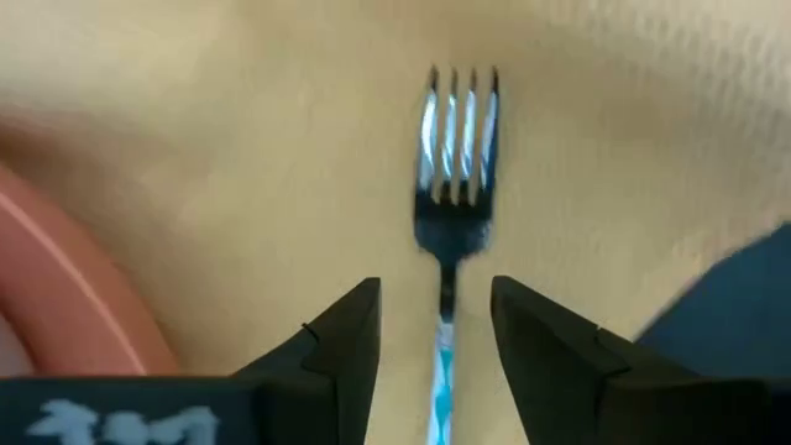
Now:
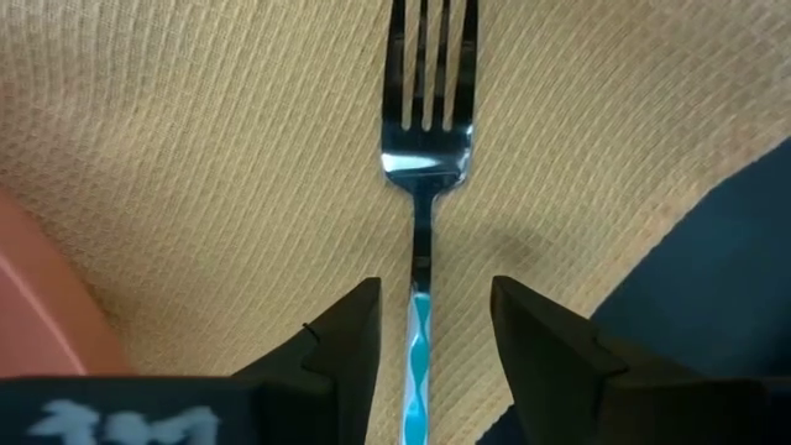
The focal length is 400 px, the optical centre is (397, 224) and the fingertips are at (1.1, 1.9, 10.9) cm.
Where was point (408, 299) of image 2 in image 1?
[436, 352]
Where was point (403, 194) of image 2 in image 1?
[433, 261]
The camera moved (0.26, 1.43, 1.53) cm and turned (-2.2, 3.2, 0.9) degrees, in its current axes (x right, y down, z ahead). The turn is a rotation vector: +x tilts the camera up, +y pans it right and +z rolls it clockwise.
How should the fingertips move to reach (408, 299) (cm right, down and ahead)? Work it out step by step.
Match in image 1: (436, 352)
Lens distortion: small
With the camera's turn undone = (436, 352) rotated by (2.2, -3.2, -0.9) degrees = (415, 334)
Parallax in y = 334 - 299 = 35 px
Pixels from centre = 334 - 224 = 110 px
Depth = (focal length · move down - pixels from centre · move ahead) / parallax = (400 · 1.43 - 110 · 1.53) / 35 = (572 - 168.3) / 35 = 403.7 / 35 = 11.5 cm
Right of the camera = (x - centre x) · depth / focal length = (408 - 397) · 11.5 / 400 = 0.3 cm
Down from the camera = (y - centre y) · depth / focal length = (299 - 224) · 11.5 / 400 = 2.2 cm
From the fingertips = (right, down, depth) - fingertips = (0.3, 2.2, 11.5) - (1.1, 1.9, 10.9) = (-0.8, 0.3, 0.6) cm
Between the fingers? yes
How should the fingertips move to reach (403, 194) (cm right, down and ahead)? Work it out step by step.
Match in image 1: (433, 261)
Lens distortion: small
With the camera's turn undone = (433, 261) rotated by (2.2, -3.2, -0.9) degrees = (411, 245)
Parallax in y = 245 - 194 = 51 px
Pixels from centre = 245 - 224 = 21 px
Depth = (focal length · move down - pixels from centre · move ahead) / parallax = (400 · 1.43 - 21 · 1.53) / 51 = (572 - 32.13) / 51 = 539.87 / 51 = 10.6 cm
Right of the camera = (x - centre x) · depth / focal length = (403 - 397) · 10.6 / 400 = 0.2 cm
Down from the camera = (y - centre y) · depth / focal length = (194 - 224) · 10.6 / 400 = -0.8 cm
From the fingertips = (right, down, depth) - fingertips = (0.2, -0.8, 10.6) - (1.1, 1.9, 10.9) = (-0.9, -2.7, -0.3) cm
Between the fingers? no
